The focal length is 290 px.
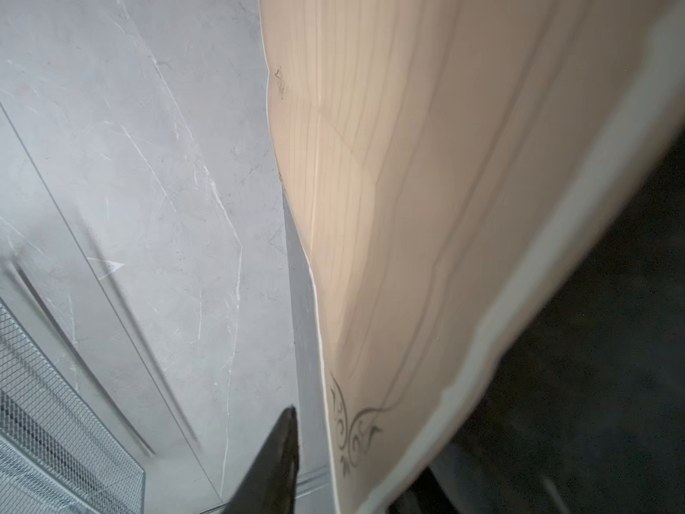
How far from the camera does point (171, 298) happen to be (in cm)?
38.1

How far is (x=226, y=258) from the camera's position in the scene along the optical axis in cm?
37.3

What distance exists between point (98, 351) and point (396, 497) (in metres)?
0.475

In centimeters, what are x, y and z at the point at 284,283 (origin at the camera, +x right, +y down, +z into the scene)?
(-8.5, 3.6, 41.8)

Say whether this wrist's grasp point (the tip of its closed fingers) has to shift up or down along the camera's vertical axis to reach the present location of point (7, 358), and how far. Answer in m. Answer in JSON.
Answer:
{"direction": "down", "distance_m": 0.068}

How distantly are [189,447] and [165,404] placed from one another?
0.154m

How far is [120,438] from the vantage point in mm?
496

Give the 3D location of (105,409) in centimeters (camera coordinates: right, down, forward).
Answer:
(-37.5, 22.7, 45.0)

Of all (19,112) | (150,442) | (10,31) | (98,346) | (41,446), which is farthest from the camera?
(150,442)

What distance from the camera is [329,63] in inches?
4.18

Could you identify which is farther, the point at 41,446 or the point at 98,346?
the point at 41,446

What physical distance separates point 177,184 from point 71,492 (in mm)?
556

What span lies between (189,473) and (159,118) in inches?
27.13

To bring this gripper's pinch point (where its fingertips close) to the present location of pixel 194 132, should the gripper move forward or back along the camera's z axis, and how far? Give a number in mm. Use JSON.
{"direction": "forward", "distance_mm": 194}

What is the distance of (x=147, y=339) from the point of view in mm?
403

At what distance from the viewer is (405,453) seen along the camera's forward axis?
0.071 meters

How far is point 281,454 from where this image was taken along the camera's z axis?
69 millimetres

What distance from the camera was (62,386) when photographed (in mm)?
401

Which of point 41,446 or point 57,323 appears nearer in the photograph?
point 57,323

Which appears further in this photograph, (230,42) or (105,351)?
(105,351)

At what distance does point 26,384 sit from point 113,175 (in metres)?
0.323

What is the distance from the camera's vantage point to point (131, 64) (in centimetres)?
24.7

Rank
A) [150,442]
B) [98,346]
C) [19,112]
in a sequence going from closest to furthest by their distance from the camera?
[19,112], [98,346], [150,442]

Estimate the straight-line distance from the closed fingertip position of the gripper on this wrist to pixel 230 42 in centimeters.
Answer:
30.2

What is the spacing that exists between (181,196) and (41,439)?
1.428 feet

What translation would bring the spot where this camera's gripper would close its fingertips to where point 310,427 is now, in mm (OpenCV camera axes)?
(-54, 227, 407)

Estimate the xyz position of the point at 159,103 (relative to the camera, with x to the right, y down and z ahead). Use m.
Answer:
(-0.172, -0.135, 0.268)
